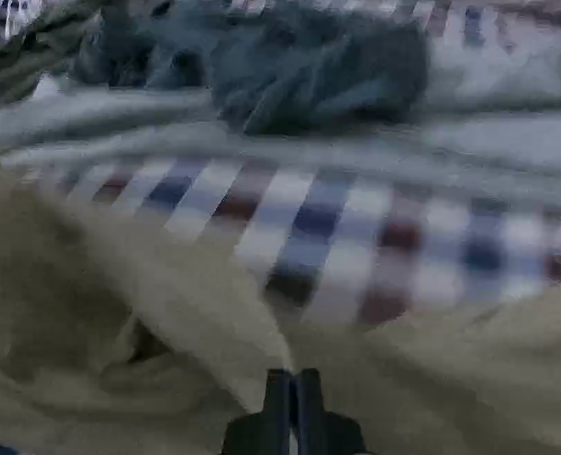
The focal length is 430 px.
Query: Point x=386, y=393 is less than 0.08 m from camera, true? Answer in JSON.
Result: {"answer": false}
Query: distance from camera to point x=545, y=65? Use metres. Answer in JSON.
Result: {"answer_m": 0.292}
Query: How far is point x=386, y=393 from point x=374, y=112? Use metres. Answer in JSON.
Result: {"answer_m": 0.191}
